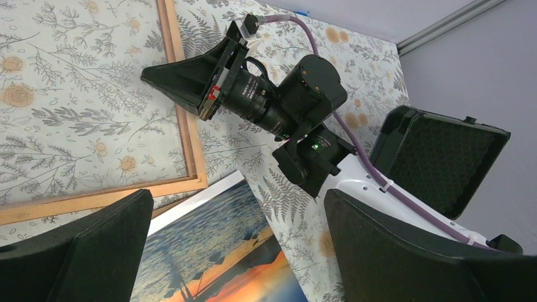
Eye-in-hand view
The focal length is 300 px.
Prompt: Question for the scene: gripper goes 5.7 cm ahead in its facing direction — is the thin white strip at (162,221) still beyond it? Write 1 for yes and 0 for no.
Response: 1

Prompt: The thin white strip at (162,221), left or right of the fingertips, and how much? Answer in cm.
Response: left 10.4

